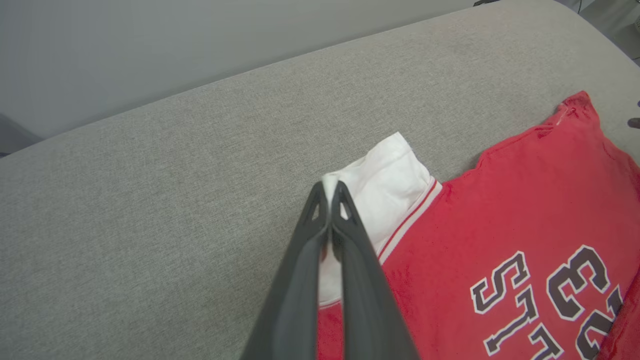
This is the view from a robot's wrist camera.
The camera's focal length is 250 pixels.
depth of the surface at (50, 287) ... 17 cm.
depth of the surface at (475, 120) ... 27 cm.
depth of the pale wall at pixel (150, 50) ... 40 cm.
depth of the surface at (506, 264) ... 21 cm.
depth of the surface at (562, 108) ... 29 cm.
